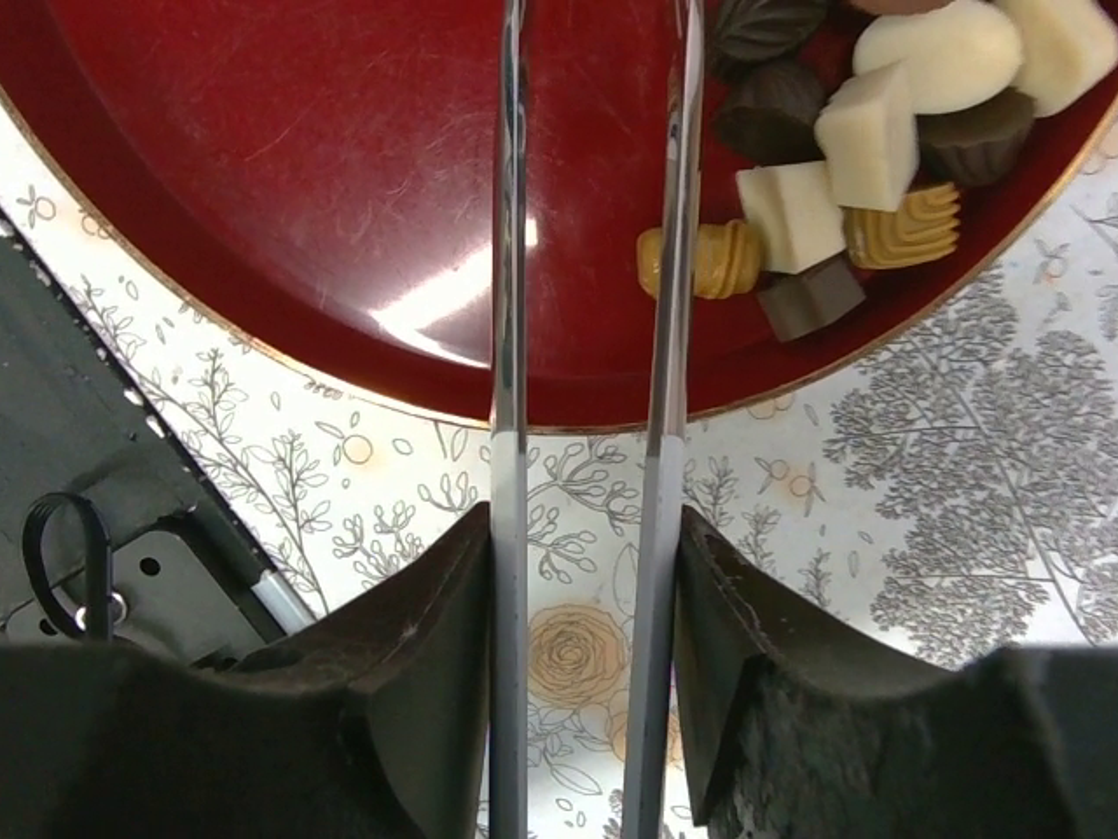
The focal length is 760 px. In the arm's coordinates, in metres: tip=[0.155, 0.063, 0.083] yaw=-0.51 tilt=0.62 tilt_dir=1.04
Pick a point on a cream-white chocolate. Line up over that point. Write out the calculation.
Cream-white chocolate: pixel (867, 121)
Spot straight below the gripper: (585, 445)
Gap right in the picture ~ 0.066 m
Gap up in the picture ~ 0.079 m
Picture right, in the arm's axes = (cos(yaw), sin(yaw)) = (cos(-0.51), sin(-0.51)) = (0.873, -0.488)
Picture up, in the arm's axes = (-sin(yaw), cos(yaw)) = (0.488, 0.873)
Move = gap right * picture right + gap up * picture up = 0.066 * (0.873, -0.488) + 0.079 * (0.488, 0.873) = (0.096, 0.037) m
New position = tip + move = (0.155, 0.063) + (0.096, 0.037) = (0.251, 0.100) m
Length of the move = sqrt(0.096**2 + 0.037**2) = 0.103 m
Lined up before moving (within 0.02 m)? 0.103 >= 0.02, so no
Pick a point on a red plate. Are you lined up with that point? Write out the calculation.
Red plate: pixel (264, 130)
Spot straight below the gripper: (585, 445)
Gap right in the picture ~ -0.085 m
Gap up in the picture ~ 0.083 m
Picture right, in the arm's axes = (cos(yaw), sin(yaw)) = (cos(-0.51), sin(-0.51)) = (0.873, -0.488)
Picture up, in the arm's axes = (-sin(yaw), cos(yaw)) = (0.488, 0.873)
Move = gap right * picture right + gap up * picture up = -0.085 * (0.873, -0.488) + 0.083 * (0.488, 0.873) = (-0.034, 0.114) m
New position = tip + move = (0.155, 0.063) + (-0.034, 0.114) = (0.121, 0.177) m
Length of the move = sqrt((-0.034)**2 + 0.114**2) = 0.119 m
Lined up (within 0.02 m)? 0.119 >= 0.02, so no
